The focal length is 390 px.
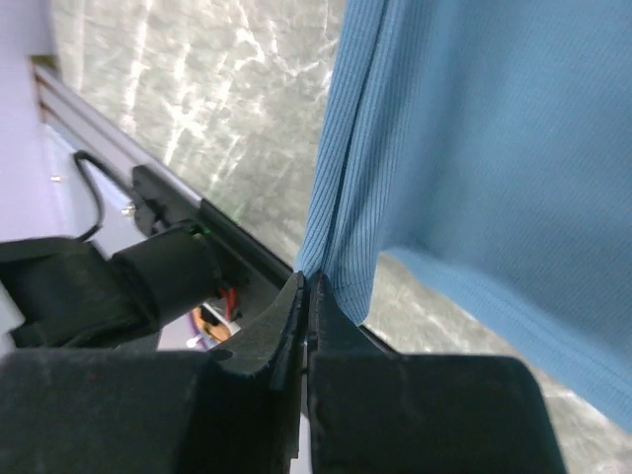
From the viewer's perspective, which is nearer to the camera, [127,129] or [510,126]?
[510,126]

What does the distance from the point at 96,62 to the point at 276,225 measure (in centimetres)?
22.4

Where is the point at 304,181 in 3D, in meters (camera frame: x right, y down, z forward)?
(-0.011, -0.031, 0.226)

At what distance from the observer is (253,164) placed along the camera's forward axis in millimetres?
249

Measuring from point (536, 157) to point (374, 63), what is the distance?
7.3 centimetres

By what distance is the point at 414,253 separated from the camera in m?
0.190

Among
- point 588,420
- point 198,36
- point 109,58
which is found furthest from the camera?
point 109,58

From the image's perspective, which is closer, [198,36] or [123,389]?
[123,389]

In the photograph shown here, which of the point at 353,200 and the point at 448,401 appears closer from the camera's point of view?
the point at 448,401

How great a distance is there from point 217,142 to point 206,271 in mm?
93

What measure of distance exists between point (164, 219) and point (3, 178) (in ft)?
0.877

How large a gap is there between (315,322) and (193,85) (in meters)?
0.219

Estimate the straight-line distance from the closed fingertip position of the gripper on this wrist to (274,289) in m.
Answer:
0.122

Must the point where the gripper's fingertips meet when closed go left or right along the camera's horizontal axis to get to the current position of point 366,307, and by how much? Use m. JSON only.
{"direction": "right", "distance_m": 0.023}

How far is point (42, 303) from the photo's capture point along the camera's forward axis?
0.656 ft

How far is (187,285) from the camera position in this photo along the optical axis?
0.273 metres

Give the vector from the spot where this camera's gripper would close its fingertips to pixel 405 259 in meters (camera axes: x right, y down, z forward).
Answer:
(0.046, -0.006, 0.046)

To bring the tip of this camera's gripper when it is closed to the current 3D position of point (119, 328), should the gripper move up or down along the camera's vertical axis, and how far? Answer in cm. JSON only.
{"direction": "down", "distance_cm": 3.5}

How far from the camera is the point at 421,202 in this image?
181mm

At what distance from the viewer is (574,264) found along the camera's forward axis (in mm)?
149

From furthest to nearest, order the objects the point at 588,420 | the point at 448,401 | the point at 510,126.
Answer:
the point at 588,420
the point at 510,126
the point at 448,401

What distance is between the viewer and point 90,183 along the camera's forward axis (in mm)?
307

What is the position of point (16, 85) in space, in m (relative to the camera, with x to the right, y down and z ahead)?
(-0.322, -0.157, 0.402)

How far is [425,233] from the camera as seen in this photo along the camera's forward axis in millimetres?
187

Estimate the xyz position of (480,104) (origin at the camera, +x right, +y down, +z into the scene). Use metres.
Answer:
(0.062, -0.052, 0.152)

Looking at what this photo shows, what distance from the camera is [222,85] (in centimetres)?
23.9

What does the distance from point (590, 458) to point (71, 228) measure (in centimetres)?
59.0
